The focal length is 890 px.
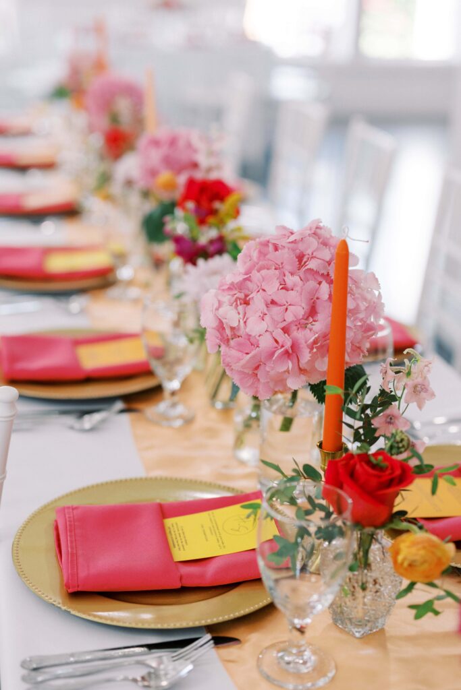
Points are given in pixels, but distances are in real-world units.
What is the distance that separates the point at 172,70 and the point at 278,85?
110 centimetres

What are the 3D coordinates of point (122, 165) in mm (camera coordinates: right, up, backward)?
(-270, 450, -2219)

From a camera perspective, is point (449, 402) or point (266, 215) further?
point (266, 215)

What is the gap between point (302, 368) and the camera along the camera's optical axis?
39.1 inches

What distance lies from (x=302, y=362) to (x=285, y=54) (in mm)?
11083

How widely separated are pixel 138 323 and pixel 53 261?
1.36ft

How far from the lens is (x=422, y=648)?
909mm

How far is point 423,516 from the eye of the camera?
3.59 feet

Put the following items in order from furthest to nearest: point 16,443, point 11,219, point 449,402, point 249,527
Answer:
point 11,219, point 449,402, point 16,443, point 249,527

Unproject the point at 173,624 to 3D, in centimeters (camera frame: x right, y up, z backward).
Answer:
(-6, -28, -89)

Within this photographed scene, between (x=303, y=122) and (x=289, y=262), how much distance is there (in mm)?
2687

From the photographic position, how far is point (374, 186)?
2.71 meters

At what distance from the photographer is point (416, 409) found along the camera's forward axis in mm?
1512

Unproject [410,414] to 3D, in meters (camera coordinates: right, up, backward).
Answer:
(0.30, -0.12, -1.50)

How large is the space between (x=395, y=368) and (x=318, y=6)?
37.8 ft

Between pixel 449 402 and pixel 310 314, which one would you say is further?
pixel 449 402

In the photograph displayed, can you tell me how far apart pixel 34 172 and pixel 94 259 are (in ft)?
4.71

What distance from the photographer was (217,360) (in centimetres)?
148

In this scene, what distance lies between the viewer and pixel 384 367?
3.01 ft

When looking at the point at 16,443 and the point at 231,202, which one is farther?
the point at 231,202

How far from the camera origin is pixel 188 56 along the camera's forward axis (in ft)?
27.5

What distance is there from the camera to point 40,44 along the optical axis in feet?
27.7

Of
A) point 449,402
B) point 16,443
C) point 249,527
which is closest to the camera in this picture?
point 249,527
